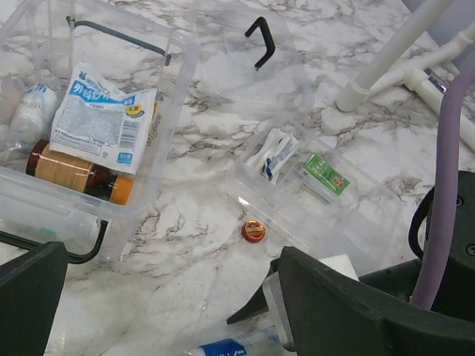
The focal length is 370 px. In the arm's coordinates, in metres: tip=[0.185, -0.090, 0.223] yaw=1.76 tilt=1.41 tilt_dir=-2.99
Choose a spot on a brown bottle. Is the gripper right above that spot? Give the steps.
Brown bottle: at (57, 167)
Where the gripper would land: (115, 347)
Offset right in the picture ≈ -0.074 m
Offset up in the picture ≈ 0.151 m
Picture right, in the arm's axes = (cos(yaw), sin(yaw)) = (cos(1.76), sin(1.76)) = (-0.188, 0.982)
Picture up, in the arm's axes = (-sin(yaw), cos(yaw)) = (-0.982, -0.188)
Move = offset right × picture right + offset up × picture up = -0.074 × (-0.188, 0.982) + 0.151 × (-0.982, -0.188) = (-0.134, -0.101) m
New position = tip + move = (0.185, -0.090) + (-0.134, -0.101) = (0.051, -0.191) m
Distance to move = √((-0.134)² + (-0.101)²) = 0.168 m
Lined up (within 0.02 m)? 0.168 ≥ 0.02, so no
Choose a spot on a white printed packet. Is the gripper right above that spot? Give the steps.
White printed packet: at (101, 124)
Where the gripper would land: (115, 347)
Offset right in the picture ≈ -0.039 m
Offset up in the picture ≈ 0.200 m
Picture right, in the arm's axes = (cos(yaw), sin(yaw)) = (cos(1.76), sin(1.76)) = (-0.188, 0.982)
Picture up, in the arm's axes = (-sin(yaw), cos(yaw)) = (-0.982, -0.188)
Move = offset right × picture right + offset up × picture up = -0.039 × (-0.188, 0.982) + 0.200 × (-0.982, -0.188) = (-0.189, -0.076) m
New position = tip + move = (0.185, -0.090) + (-0.189, -0.076) = (-0.004, -0.166) m
Distance to move = √((-0.189)² + (-0.076)²) = 0.204 m
Lined up (within 0.02 m)? 0.204 ≥ 0.02, so no
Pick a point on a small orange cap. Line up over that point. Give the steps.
Small orange cap: at (253, 230)
Where the gripper would land: (115, 347)
Offset right in the picture ≈ 0.142 m
Offset up in the picture ≈ 0.132 m
Picture right, in the arm's axes = (cos(yaw), sin(yaw)) = (cos(1.76), sin(1.76)) = (-0.188, 0.982)
Picture up, in the arm's axes = (-sin(yaw), cos(yaw)) = (-0.982, -0.188)
Move = offset right × picture right + offset up × picture up = 0.142 × (-0.188, 0.982) + 0.132 × (-0.982, -0.188) = (-0.156, 0.115) m
New position = tip + move = (0.185, -0.090) + (-0.156, 0.115) = (0.029, 0.025) m
Distance to move = √((-0.156)² + 0.115²) = 0.194 m
Lined up already (within 0.02 m)? 0.194 ≥ 0.02, so no
